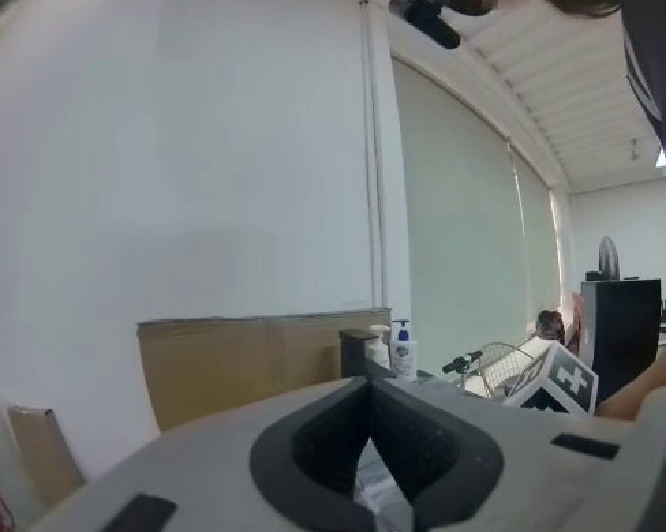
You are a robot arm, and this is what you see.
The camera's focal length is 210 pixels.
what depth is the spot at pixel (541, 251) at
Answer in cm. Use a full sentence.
In camera coordinates, the spot at pixel (541, 251) has a depth of 169.4 cm.
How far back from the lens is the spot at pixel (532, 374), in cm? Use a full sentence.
Along the camera's viewing axis, the spot at pixel (532, 374) is 11.5 cm out.
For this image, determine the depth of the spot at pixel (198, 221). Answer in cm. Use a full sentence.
The spot at pixel (198, 221) lies at roughly 43.1 cm from the camera.
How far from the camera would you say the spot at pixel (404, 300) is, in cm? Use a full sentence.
The distance between the lens and the spot at pixel (404, 300) is 58.4 cm.
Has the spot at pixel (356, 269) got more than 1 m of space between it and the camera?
Nope.
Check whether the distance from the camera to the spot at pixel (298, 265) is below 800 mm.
Yep.
